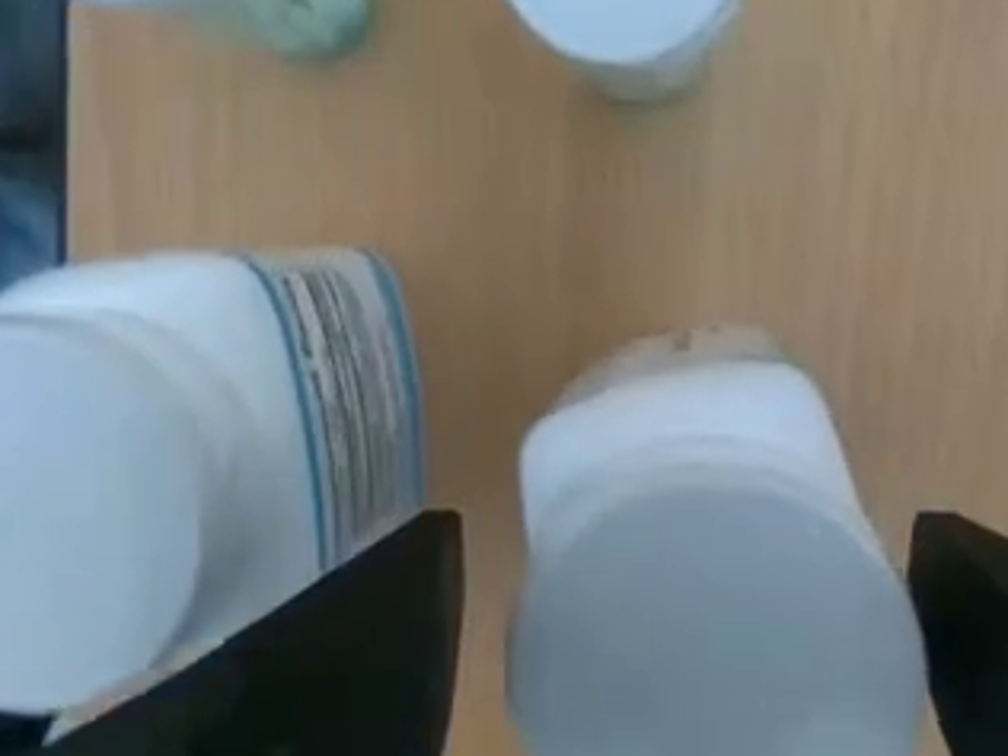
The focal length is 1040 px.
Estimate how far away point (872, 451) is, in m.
0.175
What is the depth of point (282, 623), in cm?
7.5
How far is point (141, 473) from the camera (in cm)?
9.8
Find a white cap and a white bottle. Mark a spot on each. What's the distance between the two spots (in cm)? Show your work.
White cap: pixel (20, 467), depth ≈ 9.7 cm
White bottle: pixel (716, 652), depth ≈ 9.3 cm
Gap in the image plane ≈ 6.7 cm
Depth gap = 9.7 - 9.3 = 0.4 cm
Distance = √(gap in the image plane² + depth gap²) = √(6.7² + 0.4²) = 6.7 cm
